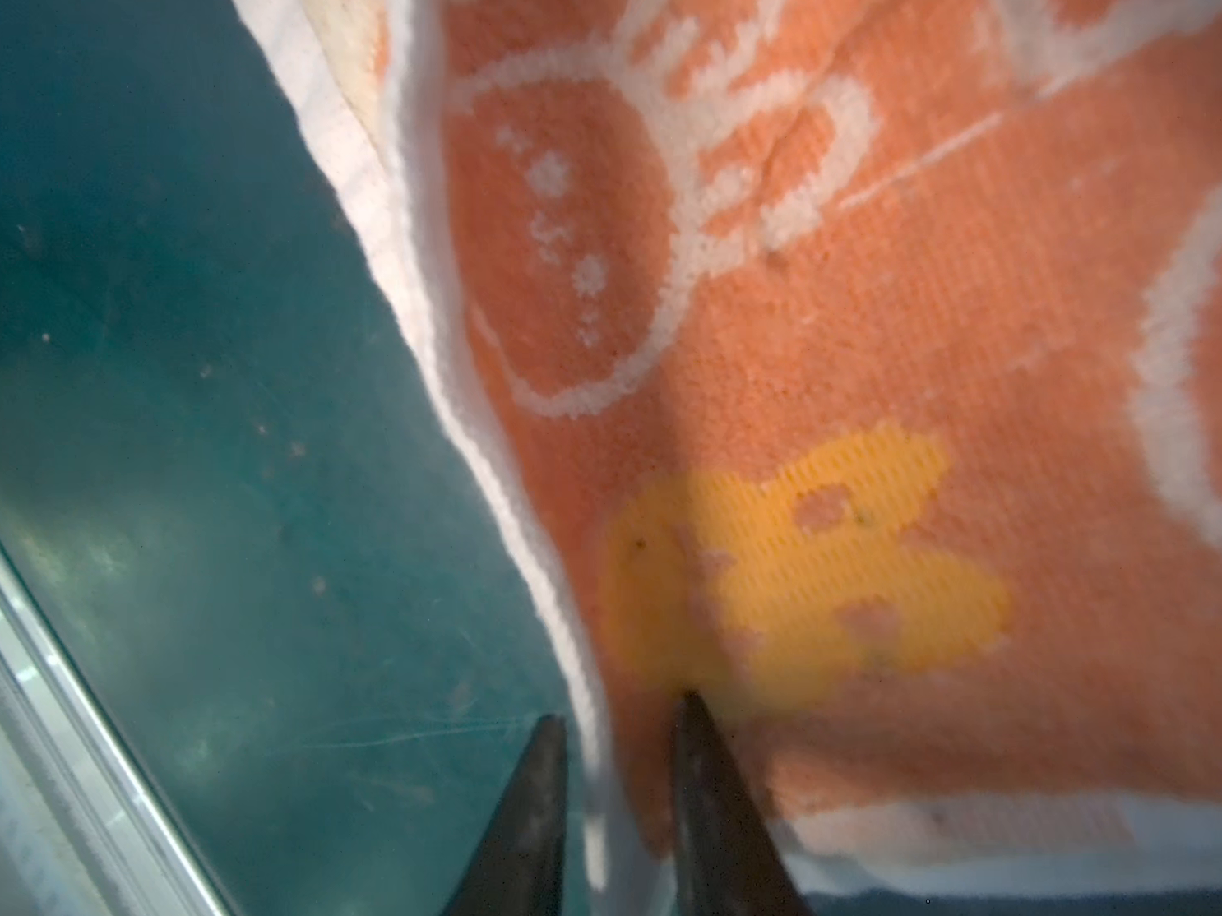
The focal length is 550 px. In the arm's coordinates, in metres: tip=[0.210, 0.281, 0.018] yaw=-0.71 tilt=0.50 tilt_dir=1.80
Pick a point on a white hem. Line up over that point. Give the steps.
White hem: at (613, 825)
Where the gripper would land: (605, 747)
Gap right in the image ≈ 0.004 m
Gap up in the image ≈ -0.007 m
Image right, in the arm's axes = (cos(yaw), sin(yaw)) = (cos(-0.71), sin(-0.71)) = (0.758, -0.652)
Image up, in the arm's axes = (-sin(yaw), cos(yaw)) = (0.652, 0.758)
Move = gap right * image right + gap up * image up = 0.004 * (0.758, -0.652) + (-0.007) * (0.652, 0.758) = (-0.002, -0.008) m
Goal = tip + move = (0.210, 0.281) + (-0.002, -0.008) = (0.208, 0.273) m
Length of the move = sqrt((-0.002)^2 + (-0.008)^2) = 0.008 m
Already lined up (within 0.02 m)? 0.008 < 0.02, so yes
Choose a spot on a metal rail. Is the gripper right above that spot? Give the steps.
Metal rail: at (33, 654)
Where the gripper would land: (605, 747)
Gap right in the image ≈ -0.235 m
Gap up in the image ≈ -0.046 m (measured in the arm's xy plane; from this camera angle, the point appears above the landing spot)
Image right, in the arm's axes = (cos(yaw), sin(yaw)) = (cos(-0.71), sin(-0.71)) = (0.758, -0.652)
Image up, in the arm's axes = (-sin(yaw), cos(yaw)) = (0.652, 0.758)
Move = gap right * image right + gap up * image up = -0.235 * (0.758, -0.652) + (-0.046) * (0.652, 0.758) = (-0.208, 0.118) m
Goal = tip + move = (0.210, 0.281) + (-0.208, 0.118) = (0.002, 0.399) m
Length of the move = sqrt((-0.208)^2 + 0.118^2) = 0.239 m
Lined up (within 0.02 m)? 0.239 >= 0.02, so no
